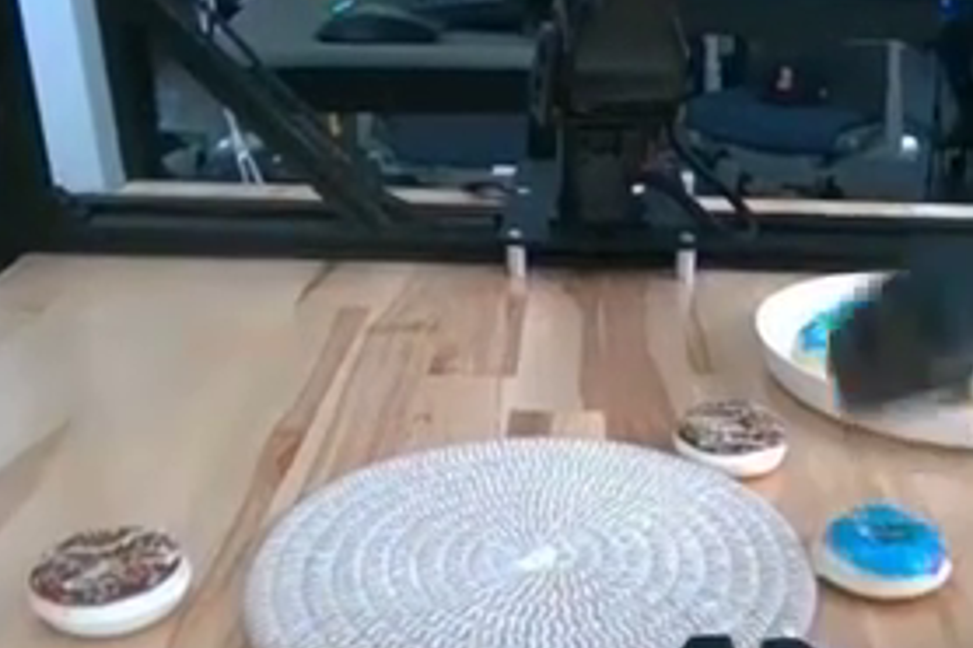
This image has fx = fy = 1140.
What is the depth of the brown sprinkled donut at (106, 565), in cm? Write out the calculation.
Actual size: about 4.9 cm
Edges: (28, 576), (184, 557)
Size in the image = sqrt((184 - 28)^2 + (576 - 557)^2) = 157 px
Depth = focal length * actual size / size in the image = 1140 * 4.9 / 157 = 35.6 cm
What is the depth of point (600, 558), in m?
0.41
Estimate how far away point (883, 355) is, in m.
0.19
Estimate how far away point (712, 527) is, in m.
0.43
